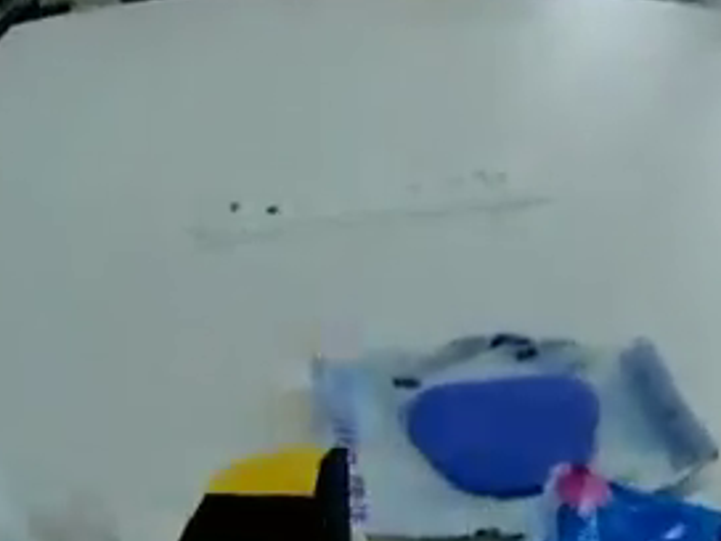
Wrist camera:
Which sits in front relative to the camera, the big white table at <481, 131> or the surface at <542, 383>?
the surface at <542, 383>
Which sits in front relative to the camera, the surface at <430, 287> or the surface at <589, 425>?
the surface at <589, 425>
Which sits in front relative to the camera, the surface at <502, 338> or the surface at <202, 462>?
the surface at <202, 462>
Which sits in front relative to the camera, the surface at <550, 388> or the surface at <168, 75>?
the surface at <550, 388>
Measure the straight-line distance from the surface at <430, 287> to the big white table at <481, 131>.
around 22.0 cm
